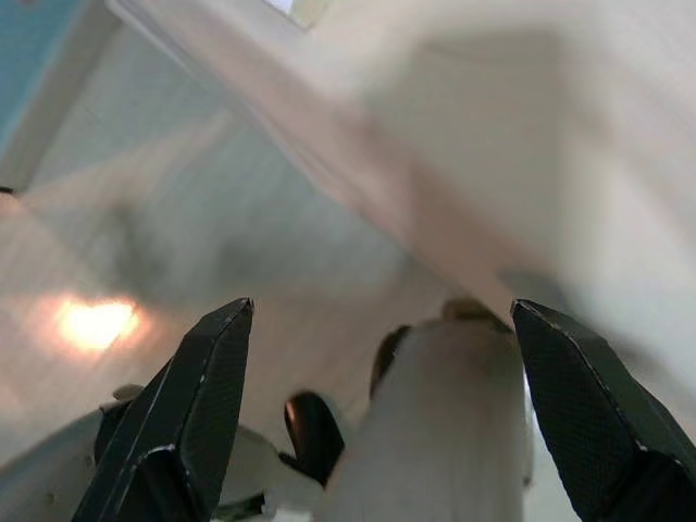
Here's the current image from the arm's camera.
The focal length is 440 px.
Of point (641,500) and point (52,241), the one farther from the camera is point (52,241).
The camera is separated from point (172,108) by seventy-eight centimetres.
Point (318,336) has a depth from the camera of sixty-one centimetres.
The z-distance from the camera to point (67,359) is seventy-nine centimetres.
